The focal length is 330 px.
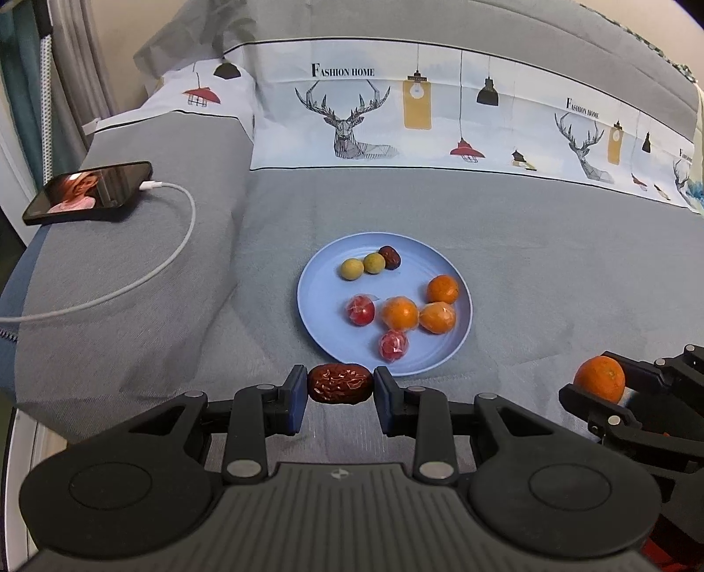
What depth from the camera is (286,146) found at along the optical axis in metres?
0.581

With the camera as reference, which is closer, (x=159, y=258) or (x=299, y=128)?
(x=159, y=258)

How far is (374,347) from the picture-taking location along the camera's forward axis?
341mm

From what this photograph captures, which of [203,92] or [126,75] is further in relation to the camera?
[126,75]

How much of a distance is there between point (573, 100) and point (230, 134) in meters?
0.791

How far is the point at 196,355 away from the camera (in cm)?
25.8

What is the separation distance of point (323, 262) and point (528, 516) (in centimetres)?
36.9

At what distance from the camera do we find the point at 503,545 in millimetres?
37

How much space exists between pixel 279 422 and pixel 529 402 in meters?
0.316

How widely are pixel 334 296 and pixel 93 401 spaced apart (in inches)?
10.86

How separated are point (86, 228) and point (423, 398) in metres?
0.304

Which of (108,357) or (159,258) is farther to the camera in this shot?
(159,258)

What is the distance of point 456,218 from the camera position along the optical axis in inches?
18.99

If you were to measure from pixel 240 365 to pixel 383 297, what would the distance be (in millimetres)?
181

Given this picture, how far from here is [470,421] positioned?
9.2 cm

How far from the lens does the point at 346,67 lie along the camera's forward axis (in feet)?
1.764

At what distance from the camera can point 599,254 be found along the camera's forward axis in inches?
17.66

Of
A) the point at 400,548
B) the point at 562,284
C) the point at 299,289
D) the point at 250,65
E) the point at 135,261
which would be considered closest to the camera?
the point at 400,548

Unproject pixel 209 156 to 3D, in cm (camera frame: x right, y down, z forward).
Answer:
(-16.3, -16.8, 35.2)

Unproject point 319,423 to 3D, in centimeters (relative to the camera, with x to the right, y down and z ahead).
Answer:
(-2.2, 12.3, 29.3)

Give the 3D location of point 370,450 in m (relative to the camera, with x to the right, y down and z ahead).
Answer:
(0.026, 0.147, 0.282)

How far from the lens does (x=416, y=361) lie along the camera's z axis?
13.05 inches

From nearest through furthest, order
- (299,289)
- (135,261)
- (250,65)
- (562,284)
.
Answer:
(135,261)
(299,289)
(562,284)
(250,65)
